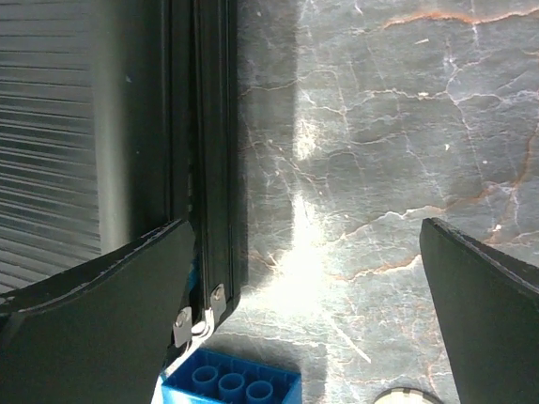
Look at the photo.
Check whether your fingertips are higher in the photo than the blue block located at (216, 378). Yes.
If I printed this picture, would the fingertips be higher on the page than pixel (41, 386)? Yes.
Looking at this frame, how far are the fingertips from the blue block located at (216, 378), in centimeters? About 11.2cm straight-line.
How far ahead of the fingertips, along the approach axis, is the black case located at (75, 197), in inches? It's 0.5in.
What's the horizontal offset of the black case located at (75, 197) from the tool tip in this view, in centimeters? Just about 8.9cm left.
